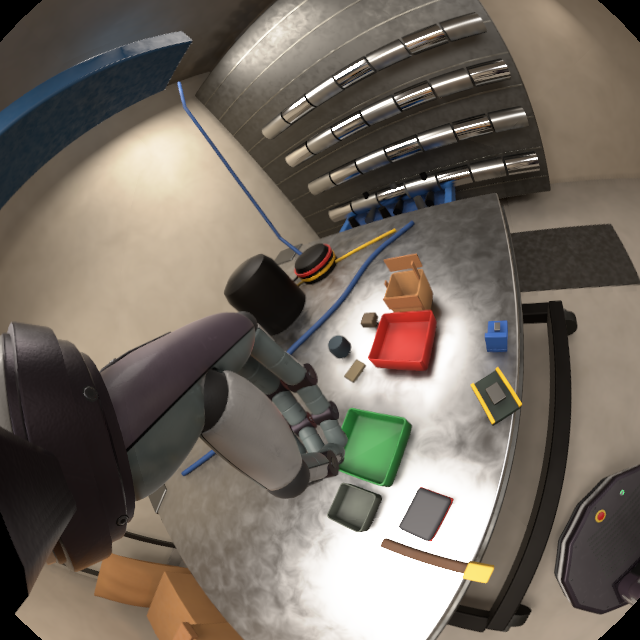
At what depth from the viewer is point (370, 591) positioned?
29.1 centimetres

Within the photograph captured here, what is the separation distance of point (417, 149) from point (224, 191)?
1.73m

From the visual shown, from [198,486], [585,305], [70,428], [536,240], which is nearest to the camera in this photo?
[70,428]

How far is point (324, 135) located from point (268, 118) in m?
0.67

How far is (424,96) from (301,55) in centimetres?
101.5

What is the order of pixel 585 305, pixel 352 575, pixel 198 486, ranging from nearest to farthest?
1. pixel 352 575
2. pixel 198 486
3. pixel 585 305

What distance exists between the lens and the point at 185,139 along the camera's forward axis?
1.74 m

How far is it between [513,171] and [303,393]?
2.07m

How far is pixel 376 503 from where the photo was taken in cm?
41.1

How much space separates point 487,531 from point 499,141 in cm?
221.4

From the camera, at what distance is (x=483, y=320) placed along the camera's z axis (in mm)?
542

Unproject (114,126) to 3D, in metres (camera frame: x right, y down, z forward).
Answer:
(-1.758, -1.655, 1.214)

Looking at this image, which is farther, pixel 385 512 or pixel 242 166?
pixel 242 166

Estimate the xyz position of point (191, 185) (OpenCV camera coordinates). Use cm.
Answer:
(-113.6, -118.9, 184.4)

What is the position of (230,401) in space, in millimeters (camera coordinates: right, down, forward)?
(-29, 26, 76)

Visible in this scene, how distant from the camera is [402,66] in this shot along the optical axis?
42.68 inches

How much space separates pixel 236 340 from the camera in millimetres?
101

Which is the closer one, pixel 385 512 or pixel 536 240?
pixel 385 512

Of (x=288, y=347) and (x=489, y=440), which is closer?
(x=489, y=440)

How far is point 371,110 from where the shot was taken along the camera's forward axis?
1350 millimetres

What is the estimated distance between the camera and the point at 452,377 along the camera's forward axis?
20.21 inches

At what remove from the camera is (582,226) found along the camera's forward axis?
1129 millimetres

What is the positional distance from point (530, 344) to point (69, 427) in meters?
1.64
